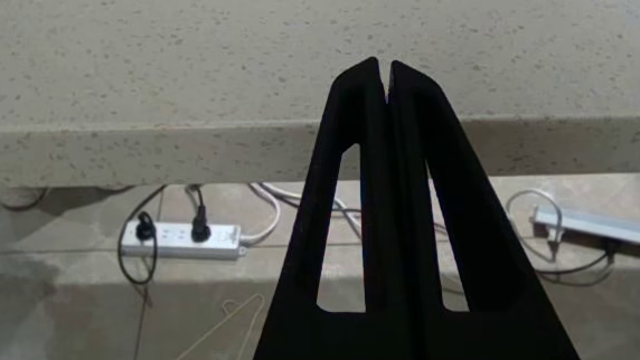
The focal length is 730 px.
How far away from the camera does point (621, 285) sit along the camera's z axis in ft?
4.332

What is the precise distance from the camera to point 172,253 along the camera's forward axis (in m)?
1.380

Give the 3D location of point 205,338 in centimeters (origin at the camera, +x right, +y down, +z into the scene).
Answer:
(-19.7, 26.9, 127.2)

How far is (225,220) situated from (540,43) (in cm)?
111.6

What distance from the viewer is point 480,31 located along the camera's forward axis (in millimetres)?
406

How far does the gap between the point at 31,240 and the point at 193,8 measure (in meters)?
1.109

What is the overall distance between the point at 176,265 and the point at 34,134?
1028 mm

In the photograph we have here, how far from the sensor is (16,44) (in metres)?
0.400

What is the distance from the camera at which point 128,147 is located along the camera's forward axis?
0.364m

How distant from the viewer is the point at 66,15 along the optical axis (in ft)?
1.371

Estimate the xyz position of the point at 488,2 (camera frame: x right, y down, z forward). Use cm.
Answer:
(10.0, -10.5, 42.5)

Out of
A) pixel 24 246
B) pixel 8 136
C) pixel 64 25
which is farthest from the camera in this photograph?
pixel 24 246

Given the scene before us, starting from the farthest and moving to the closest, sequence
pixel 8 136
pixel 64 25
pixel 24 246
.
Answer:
1. pixel 24 246
2. pixel 64 25
3. pixel 8 136

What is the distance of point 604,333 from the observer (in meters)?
1.265

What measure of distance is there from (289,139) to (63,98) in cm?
11.8

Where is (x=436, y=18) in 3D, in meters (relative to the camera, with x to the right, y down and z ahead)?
(0.067, -0.094, 0.415)

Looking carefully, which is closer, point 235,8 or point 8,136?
point 8,136

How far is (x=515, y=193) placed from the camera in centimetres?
148.6

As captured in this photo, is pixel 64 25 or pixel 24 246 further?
pixel 24 246

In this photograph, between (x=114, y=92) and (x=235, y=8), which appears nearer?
(x=114, y=92)

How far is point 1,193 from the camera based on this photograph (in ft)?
4.811

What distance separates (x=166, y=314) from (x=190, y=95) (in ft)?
3.253

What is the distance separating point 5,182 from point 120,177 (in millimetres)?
60
